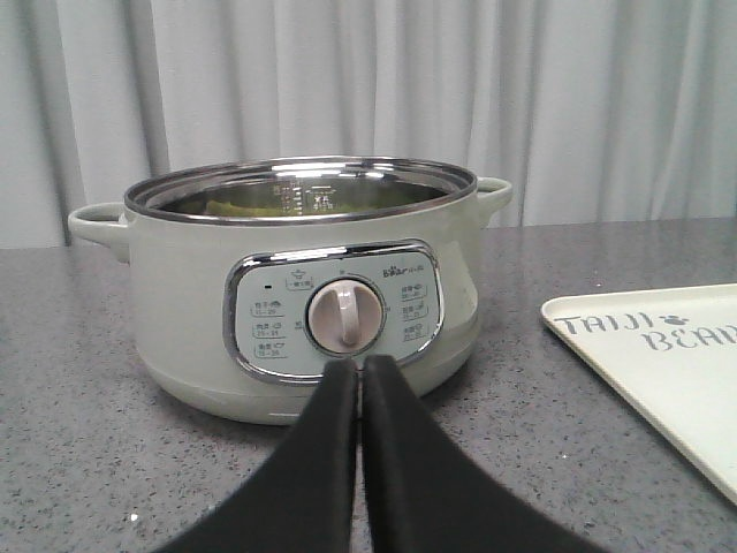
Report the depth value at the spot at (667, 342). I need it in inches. 16.9 in
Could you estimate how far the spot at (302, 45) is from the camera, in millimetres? 705 mm
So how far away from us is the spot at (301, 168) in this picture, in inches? 19.9 in
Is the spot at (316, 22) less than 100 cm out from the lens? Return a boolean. true
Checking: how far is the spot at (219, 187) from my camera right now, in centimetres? 47.2 cm
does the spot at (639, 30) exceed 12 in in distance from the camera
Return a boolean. true
